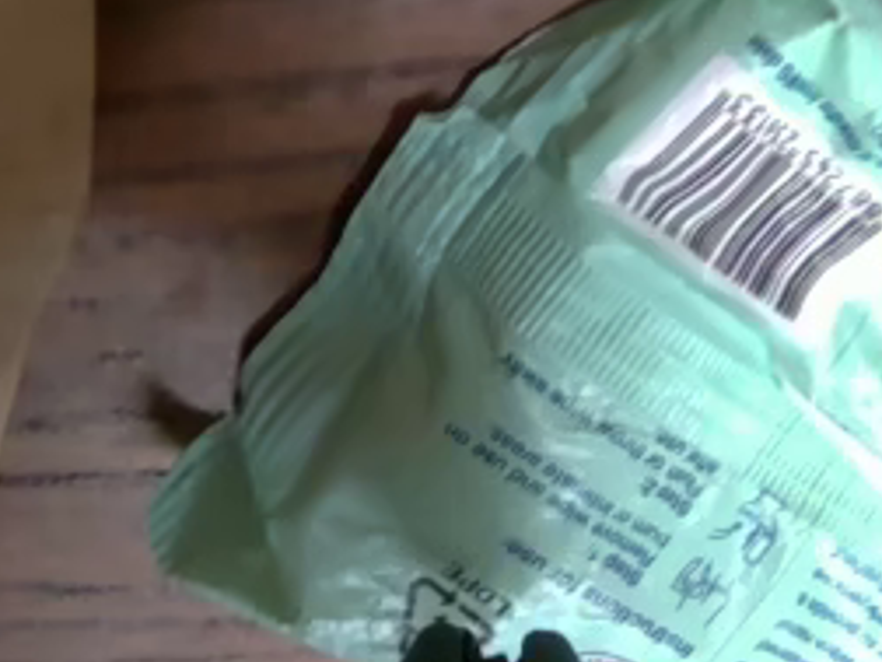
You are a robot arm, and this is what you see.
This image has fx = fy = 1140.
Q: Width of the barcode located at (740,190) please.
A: 1.3 centimeters.
